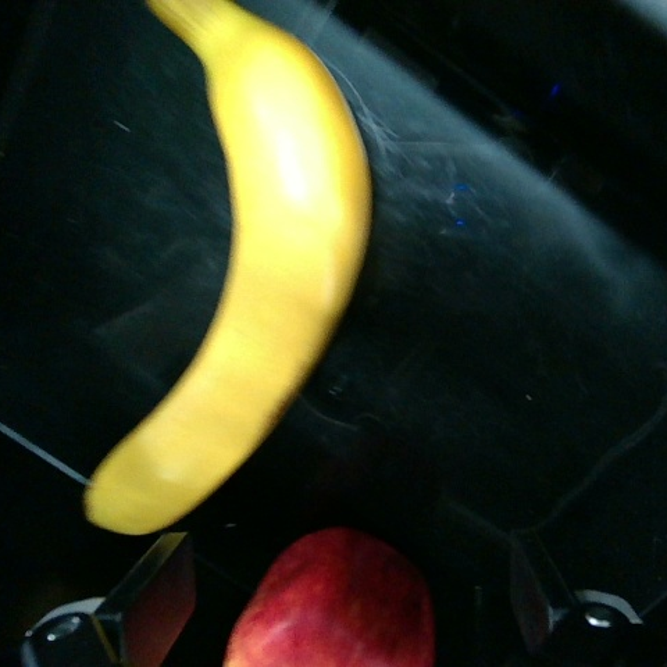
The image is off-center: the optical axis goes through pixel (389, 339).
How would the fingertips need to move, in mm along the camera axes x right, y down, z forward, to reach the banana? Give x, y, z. [-27, -78, -12]
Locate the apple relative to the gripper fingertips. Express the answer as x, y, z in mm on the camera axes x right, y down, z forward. [-8, 22, 7]
